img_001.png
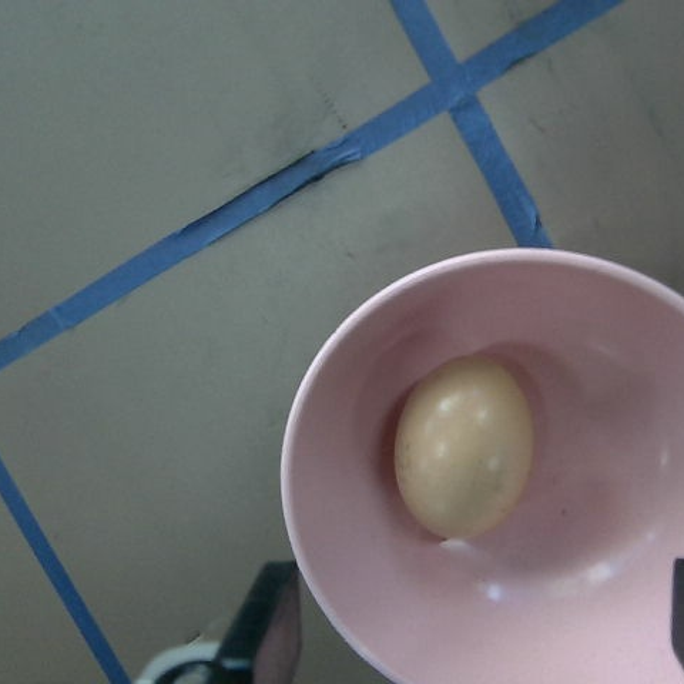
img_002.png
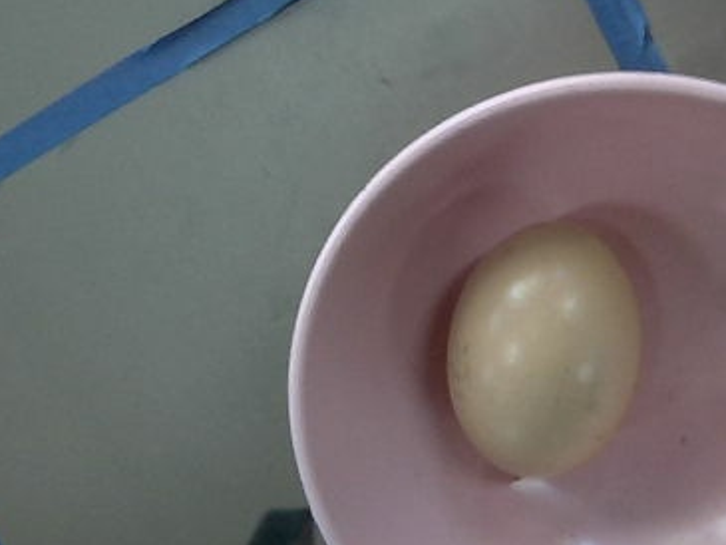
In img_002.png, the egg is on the right.
